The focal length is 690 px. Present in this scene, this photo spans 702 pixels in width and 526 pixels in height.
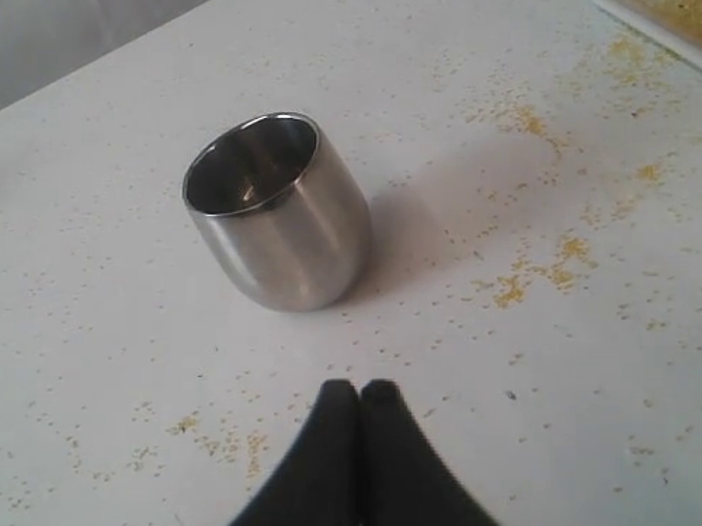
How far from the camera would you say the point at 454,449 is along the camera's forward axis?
257 mm

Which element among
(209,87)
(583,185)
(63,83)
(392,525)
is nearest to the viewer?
(392,525)

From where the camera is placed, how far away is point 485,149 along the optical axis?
0.368 m

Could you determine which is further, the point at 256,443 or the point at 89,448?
the point at 89,448

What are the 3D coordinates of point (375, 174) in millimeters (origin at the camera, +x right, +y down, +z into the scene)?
(14, -50, 387)

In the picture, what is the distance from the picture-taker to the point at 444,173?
0.367m

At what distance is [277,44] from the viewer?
0.549 m

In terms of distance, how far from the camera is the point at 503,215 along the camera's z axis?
1.082 ft

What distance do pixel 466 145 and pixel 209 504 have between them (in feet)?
0.729

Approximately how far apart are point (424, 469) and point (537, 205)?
0.844ft

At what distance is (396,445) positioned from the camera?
0.304ft

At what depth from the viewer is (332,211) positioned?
0.965 ft

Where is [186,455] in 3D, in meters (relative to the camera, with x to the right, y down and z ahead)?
(-0.071, 0.083, 0.300)

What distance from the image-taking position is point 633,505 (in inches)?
8.74

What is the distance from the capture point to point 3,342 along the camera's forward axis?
40.9cm

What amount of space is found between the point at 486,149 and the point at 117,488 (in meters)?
0.244

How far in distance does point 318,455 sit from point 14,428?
317 millimetres

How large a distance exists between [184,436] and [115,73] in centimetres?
44.3

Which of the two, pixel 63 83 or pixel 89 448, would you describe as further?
pixel 63 83

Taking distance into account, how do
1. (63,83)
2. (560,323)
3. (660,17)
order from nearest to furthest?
(560,323), (660,17), (63,83)

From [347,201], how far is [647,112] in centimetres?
16.0

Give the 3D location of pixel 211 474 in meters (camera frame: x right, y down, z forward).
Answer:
(-0.058, 0.087, 0.289)

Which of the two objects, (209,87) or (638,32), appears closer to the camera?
(638,32)
